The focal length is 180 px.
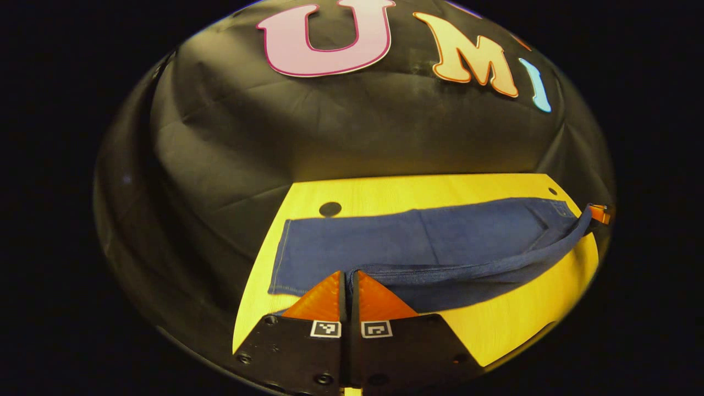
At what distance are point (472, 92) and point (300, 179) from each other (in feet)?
1.681

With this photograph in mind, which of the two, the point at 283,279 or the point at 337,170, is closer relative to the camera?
the point at 283,279

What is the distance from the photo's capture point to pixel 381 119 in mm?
339

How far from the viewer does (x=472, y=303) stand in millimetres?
164

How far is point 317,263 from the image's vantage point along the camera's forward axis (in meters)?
0.277

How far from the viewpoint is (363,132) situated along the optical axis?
365 millimetres

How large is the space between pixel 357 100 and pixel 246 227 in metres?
0.519

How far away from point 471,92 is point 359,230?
452 mm

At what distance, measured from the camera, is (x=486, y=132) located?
0.340 meters

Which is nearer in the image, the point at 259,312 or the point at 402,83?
the point at 259,312

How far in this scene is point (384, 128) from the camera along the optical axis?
14.06 inches

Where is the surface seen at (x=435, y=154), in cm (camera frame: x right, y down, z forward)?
(21.9, -14.1, 40.6)

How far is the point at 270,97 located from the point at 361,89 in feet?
0.625

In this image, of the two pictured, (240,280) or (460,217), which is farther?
(240,280)

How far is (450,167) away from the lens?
437mm

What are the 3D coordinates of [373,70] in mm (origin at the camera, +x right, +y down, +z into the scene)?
(43, -295, 254)

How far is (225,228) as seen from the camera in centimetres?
47.7

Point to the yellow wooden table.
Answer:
[517,313]
